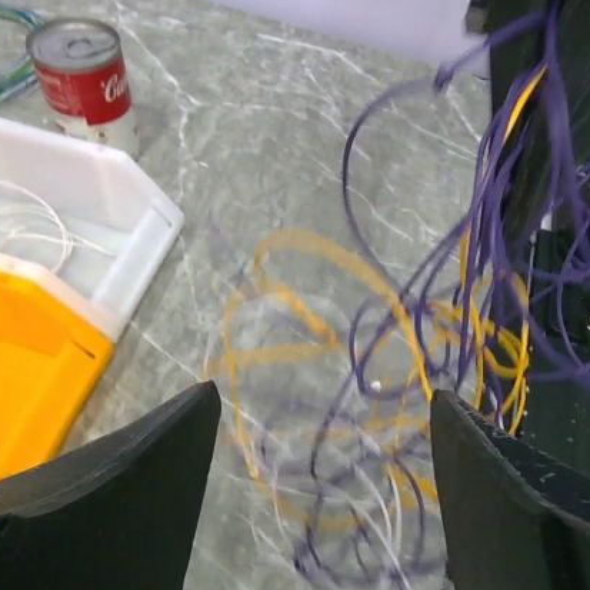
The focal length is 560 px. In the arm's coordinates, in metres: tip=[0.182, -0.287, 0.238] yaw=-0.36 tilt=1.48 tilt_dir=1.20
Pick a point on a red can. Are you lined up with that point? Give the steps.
Red can: at (77, 56)
Going straight down, the gripper lands at: (292, 574)
Error right in the image ≈ -0.188 m
Error up in the image ≈ 0.331 m
Image right, in the arm's axes = (cos(yaw), sin(yaw)) = (cos(-0.36), sin(-0.36)) = (0.936, -0.352)
Image up, in the arm's axes = (-sin(yaw), cos(yaw)) = (0.352, 0.936)
Move = error right × image right + error up × image up = -0.188 × (0.936, -0.352) + 0.331 × (0.352, 0.936) = (-0.059, 0.376) m
Target = tip + move = (0.182, -0.287) + (-0.059, 0.376) = (0.123, 0.089) m
Distance to move = √((-0.059)² + 0.376²) = 0.381 m
Lined up (within 0.02 m)? 0.381 ≥ 0.02, so no
